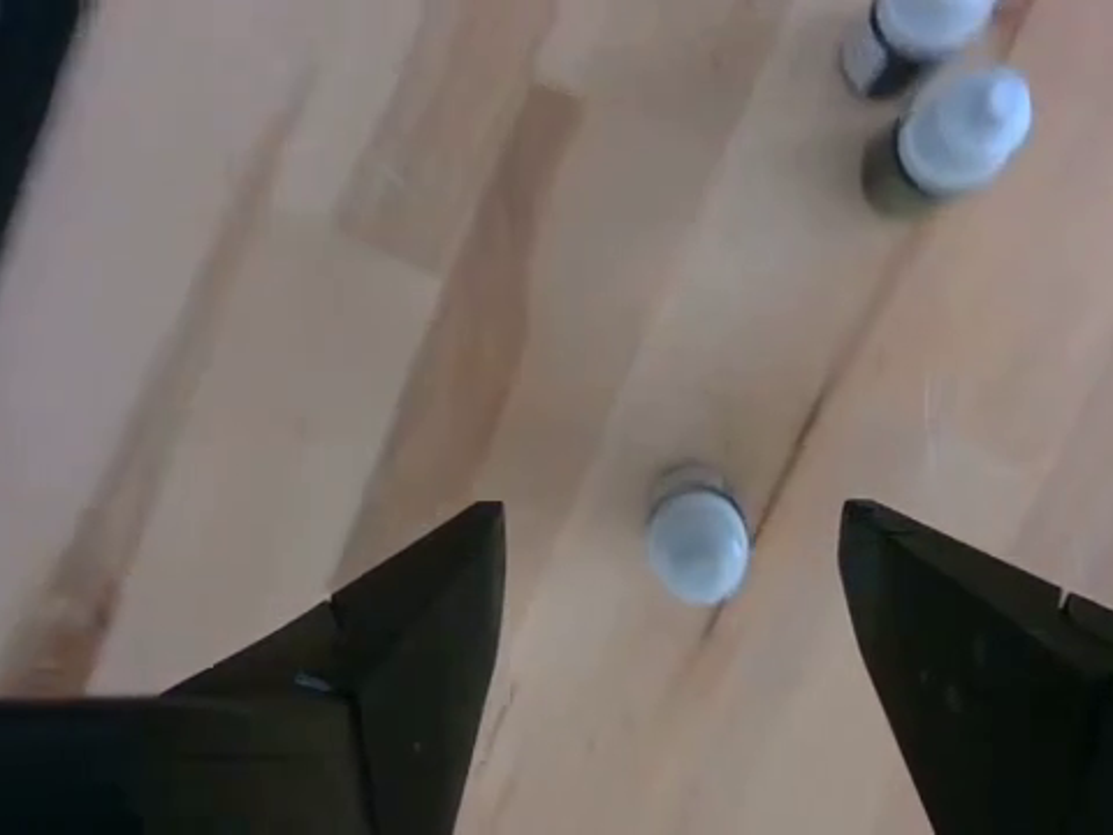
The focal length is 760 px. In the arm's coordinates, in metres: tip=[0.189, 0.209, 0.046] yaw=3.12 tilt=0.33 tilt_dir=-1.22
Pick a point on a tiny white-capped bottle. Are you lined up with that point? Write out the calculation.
Tiny white-capped bottle: pixel (954, 140)
Going straight down, the gripper lands at: (693, 519)
Gap right in the image ≈ 0.041 m
Gap up in the image ≈ 0.062 m
Image right, in the arm's axes = (cos(yaw), sin(yaw)) = (cos(3.12), sin(3.12)) = (-1.000, 0.022)
Image up, in the arm's axes = (-sin(yaw), cos(yaw)) = (-0.022, -1.000)
Move = gap right · image right + gap up · image up = 0.041 · (-1.000, 0.022) + 0.062 · (-0.022, -1.000) = (-0.042, -0.061) m
Target = tip + move = (0.189, 0.209) + (-0.042, -0.061) = (0.147, 0.148) m
Distance to move = √((-0.042)² + (-0.061)²) = 0.074 m
Lined up (within 0.02 m)? 0.074 ≥ 0.02, so no
